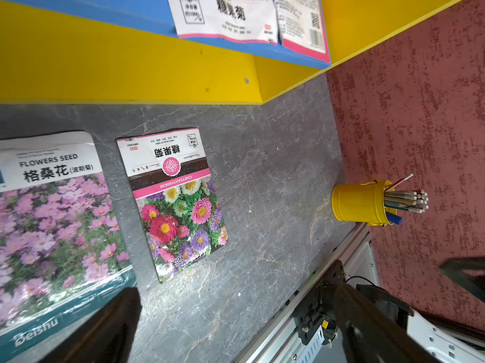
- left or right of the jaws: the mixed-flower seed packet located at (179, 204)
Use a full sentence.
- For alignment with the mixed-flower seed packet located at (179, 204), the direction of travel is left.
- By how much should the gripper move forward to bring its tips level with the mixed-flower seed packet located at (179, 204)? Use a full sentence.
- Depth-wise, along the approach, the mixed-flower seed packet located at (179, 204) lies in front of the fingers by 6.8in.
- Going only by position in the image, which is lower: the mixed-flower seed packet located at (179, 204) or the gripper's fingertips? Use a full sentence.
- The gripper's fingertips are lower in the image.
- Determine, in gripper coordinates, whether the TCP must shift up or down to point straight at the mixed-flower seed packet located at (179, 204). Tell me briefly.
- Move the gripper down.
